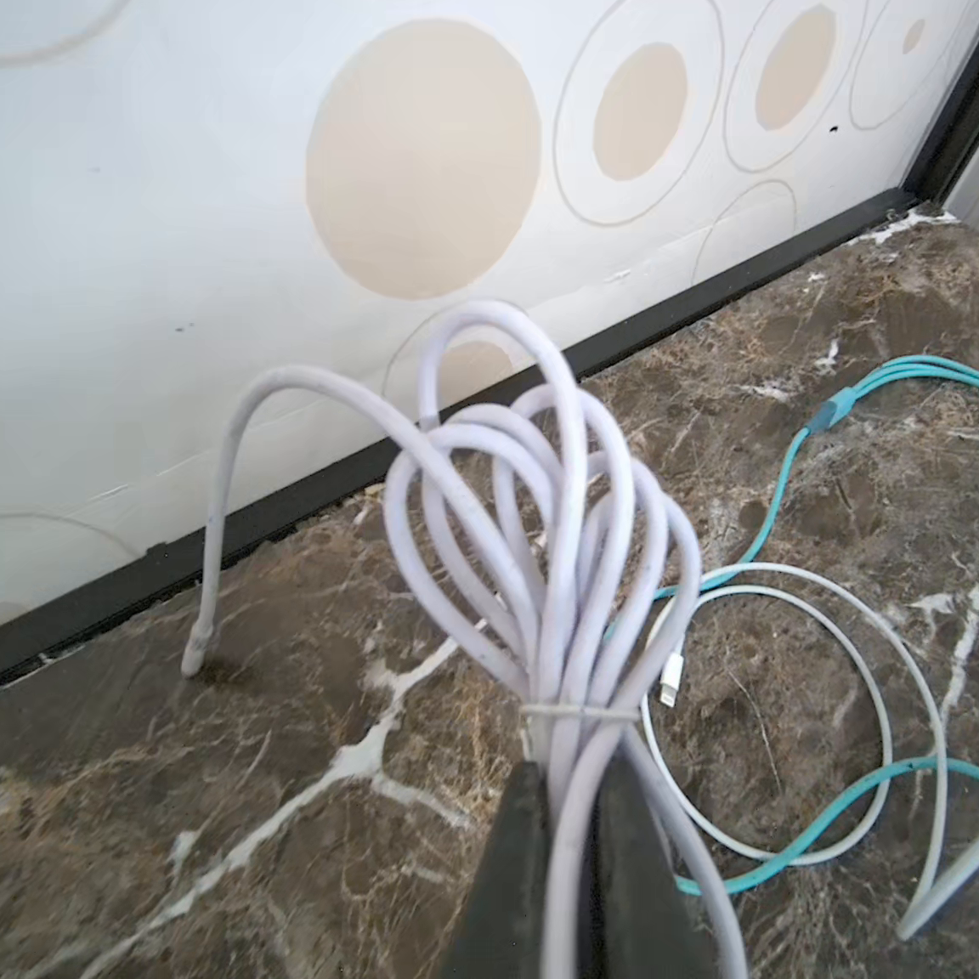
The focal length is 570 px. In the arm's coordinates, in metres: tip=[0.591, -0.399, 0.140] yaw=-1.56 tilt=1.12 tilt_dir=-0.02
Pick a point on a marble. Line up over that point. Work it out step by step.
Marble: at (120, 821)
Where the gripper would land: (564, 799)
Offset right in the image ≈ -0.139 m
Offset up in the image ≈ 0.013 m, after correcting for the viewing angle (in raw pixels, the point is below the landing spot)
Image right, in the arm's axes = (cos(yaw), sin(yaw)) = (cos(-1.56), sin(-1.56)) = (0.011, -1.000)
Image up, in the arm's axes = (-sin(yaw), cos(yaw)) = (1.000, 0.011)
Move = offset right × image right + offset up × image up = -0.139 × (0.011, -1.000) + 0.013 × (1.000, 0.011) = (0.011, 0.139) m
Target = tip + move = (0.591, -0.399) + (0.011, 0.139) = (0.602, -0.260) m
Distance to move = √(0.011² + 0.139²) = 0.139 m
Lined up before the move (within 0.02 m)? 0.139 ≥ 0.02, so no
